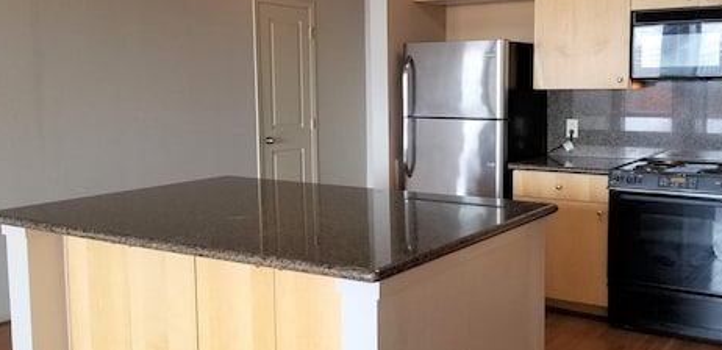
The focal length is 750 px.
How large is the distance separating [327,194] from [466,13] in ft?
8.74

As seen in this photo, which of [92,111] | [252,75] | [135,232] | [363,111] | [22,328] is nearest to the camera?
[135,232]

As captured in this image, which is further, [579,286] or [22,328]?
[579,286]

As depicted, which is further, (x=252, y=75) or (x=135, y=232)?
(x=252, y=75)

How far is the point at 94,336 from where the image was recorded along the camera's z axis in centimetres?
265

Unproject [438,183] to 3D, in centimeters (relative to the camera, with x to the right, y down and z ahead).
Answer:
(47, 5, 456)

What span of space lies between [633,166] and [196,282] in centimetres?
244

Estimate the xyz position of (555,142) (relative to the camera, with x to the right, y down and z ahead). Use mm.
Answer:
(1212, -199, 4589)

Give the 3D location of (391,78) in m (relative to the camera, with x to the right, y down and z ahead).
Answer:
(0.19, -0.61, 4.70)

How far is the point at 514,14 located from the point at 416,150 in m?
1.13

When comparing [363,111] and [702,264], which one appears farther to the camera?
[363,111]

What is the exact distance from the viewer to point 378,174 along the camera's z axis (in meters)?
4.84

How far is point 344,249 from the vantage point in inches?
75.5

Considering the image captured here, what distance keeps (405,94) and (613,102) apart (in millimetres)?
1250

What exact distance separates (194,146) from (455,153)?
5.55 feet

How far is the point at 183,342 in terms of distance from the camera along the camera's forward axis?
240cm

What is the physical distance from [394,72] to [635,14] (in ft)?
5.00

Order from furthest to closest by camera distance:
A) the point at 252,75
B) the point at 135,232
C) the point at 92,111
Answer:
the point at 252,75 > the point at 92,111 > the point at 135,232

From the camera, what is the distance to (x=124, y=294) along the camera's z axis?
253cm

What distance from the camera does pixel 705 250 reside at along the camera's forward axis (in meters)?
3.49

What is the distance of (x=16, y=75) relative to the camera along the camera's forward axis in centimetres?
395

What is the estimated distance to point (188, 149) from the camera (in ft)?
15.9

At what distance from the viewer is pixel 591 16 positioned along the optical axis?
157 inches
